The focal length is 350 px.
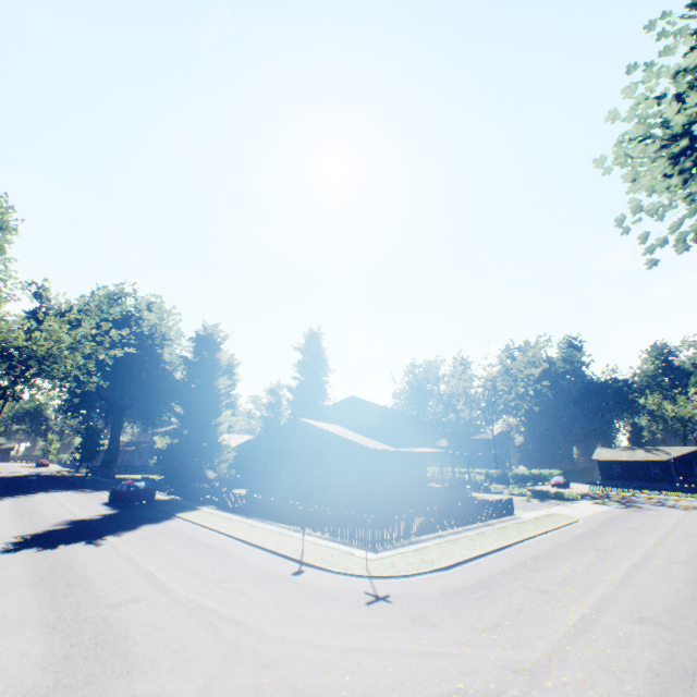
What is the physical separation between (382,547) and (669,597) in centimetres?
928

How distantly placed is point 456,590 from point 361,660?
4.87 m

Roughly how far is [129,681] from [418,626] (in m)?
5.80

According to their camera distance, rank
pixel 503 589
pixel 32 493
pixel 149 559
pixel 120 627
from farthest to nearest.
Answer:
1. pixel 32 493
2. pixel 149 559
3. pixel 503 589
4. pixel 120 627

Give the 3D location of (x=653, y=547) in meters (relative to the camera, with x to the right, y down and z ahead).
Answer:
(14.38, 9.36, 16.41)

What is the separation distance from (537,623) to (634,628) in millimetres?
2212

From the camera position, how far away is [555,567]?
42.1 ft

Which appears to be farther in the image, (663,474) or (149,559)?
(663,474)

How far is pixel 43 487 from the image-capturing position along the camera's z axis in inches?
1446

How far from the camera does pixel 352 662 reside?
6570 mm

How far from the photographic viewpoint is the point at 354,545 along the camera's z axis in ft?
49.6

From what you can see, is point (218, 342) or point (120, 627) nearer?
point (120, 627)

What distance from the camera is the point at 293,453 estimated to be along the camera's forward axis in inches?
1099

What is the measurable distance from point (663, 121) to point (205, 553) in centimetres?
1937

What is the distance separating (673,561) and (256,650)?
1679 cm

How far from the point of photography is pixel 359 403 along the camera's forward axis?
3753cm

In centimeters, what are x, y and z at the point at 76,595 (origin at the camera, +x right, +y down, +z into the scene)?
(-733, 666, 941)

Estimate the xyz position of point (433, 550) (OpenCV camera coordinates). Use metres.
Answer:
(3.56, 8.40, 14.49)

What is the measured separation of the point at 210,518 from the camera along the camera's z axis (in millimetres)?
20422

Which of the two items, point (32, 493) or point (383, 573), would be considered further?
point (32, 493)

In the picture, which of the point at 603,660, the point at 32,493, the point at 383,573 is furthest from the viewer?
the point at 32,493

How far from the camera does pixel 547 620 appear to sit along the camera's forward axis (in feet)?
28.0

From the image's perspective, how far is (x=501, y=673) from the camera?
6.35 metres
